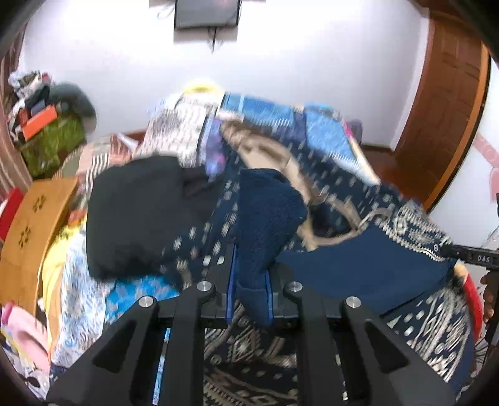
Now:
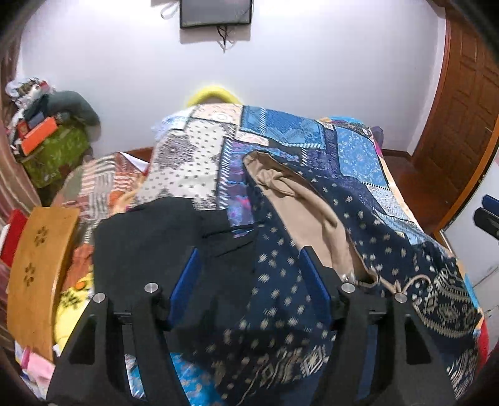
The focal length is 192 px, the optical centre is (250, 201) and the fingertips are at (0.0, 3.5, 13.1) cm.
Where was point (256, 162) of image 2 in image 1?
[231, 128]
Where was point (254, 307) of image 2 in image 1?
[217, 214]
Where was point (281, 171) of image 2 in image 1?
[250, 130]
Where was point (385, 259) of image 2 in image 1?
[337, 188]
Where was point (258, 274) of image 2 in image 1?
[223, 195]
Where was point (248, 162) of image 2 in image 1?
[223, 128]
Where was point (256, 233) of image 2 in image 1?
[225, 173]
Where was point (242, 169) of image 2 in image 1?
[219, 136]
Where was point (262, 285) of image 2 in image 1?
[225, 201]
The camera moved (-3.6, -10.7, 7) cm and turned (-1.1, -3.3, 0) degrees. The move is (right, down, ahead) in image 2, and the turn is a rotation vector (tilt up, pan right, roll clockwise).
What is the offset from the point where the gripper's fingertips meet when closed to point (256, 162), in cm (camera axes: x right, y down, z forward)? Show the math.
Same point in image 1: (231, 128)
Lens distortion: too large to triangulate
Estimated depth ≈ 36.2 cm
Right of the camera ≈ 1.3 cm
Down from the camera ≈ -7.5 cm
From the fingertips = (right, down, depth) − fingertips = (1.3, -7.5, 36.2) − (0.0, 3.5, 13.1) = (1.3, -11.0, 23.1) cm
Would closing now pinch that exact spot? no
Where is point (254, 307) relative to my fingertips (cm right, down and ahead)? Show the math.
Same point in image 1: (217, 214)
Lens distortion: too large to triangulate
Estimated depth ≈ 19.5 cm
Right of the camera ≈ 0.5 cm
Down from the camera ≈ 12.1 cm
From the fingertips = (right, down, depth) − fingertips = (0.5, 12.1, 19.5) − (0.0, 3.5, 13.1) = (0.5, 8.6, 6.4) cm
Would closing now pinch that exact spot? no
